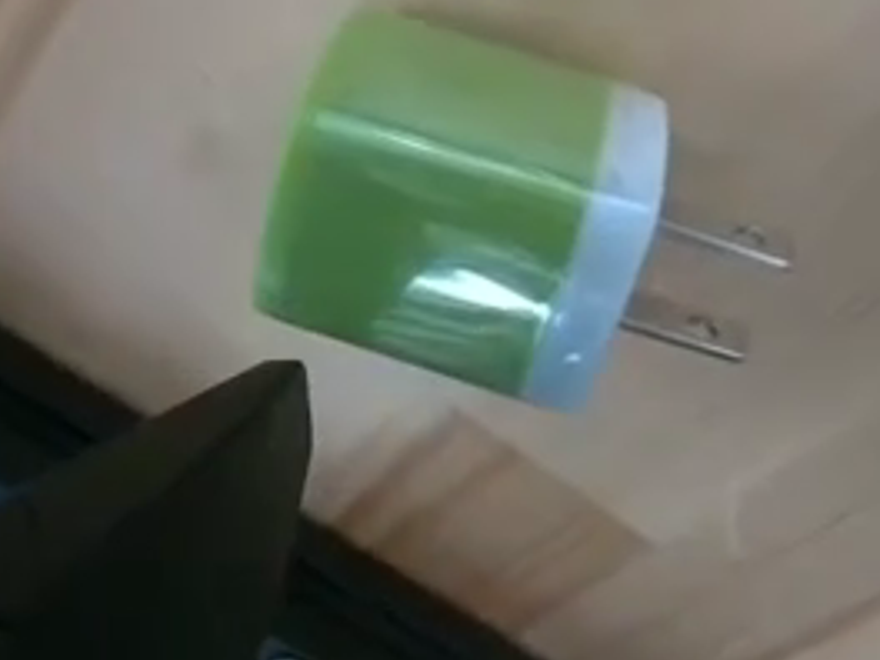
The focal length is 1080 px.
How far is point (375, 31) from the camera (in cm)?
10.6
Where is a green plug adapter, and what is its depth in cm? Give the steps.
Pixel: (471, 215)
Edge pixels: (481, 383), (580, 72)
Size in the image = sqrt((580 - 481)^2 + (383 - 72)^2) = 326 px
Actual size: about 3.2 cm
Distance from the camera = focal length * actual size / size in the image = 1080 * 3.2 / 326 = 10.6 cm
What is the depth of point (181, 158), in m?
0.129
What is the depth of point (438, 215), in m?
0.097
